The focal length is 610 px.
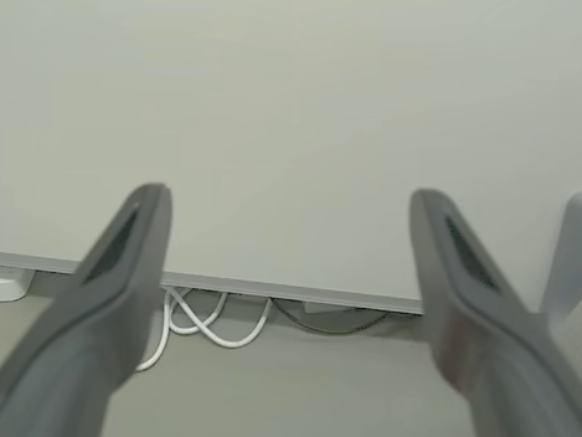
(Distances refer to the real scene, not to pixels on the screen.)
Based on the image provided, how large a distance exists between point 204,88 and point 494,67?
294mm

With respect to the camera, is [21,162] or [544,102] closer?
[544,102]

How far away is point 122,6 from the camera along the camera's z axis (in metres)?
0.601

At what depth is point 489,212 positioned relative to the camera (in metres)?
0.660

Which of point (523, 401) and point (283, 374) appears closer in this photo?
point (523, 401)

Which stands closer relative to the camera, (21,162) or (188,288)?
(21,162)

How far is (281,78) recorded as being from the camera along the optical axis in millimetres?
616

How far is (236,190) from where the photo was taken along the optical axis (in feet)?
2.277

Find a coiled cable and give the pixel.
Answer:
(190, 322)

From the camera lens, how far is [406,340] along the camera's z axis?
79.7cm

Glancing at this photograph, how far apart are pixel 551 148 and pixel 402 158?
0.491ft

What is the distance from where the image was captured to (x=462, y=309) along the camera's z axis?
0.081 metres

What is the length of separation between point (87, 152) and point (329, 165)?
0.914 ft

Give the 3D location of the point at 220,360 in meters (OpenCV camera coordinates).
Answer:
(-0.088, 0.173, 0.759)

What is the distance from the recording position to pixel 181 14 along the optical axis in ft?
1.955

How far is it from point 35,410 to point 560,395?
2.29 inches

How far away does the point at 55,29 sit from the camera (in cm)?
62.5

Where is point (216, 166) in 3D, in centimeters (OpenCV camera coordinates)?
(-8.5, -5.8, 68.2)
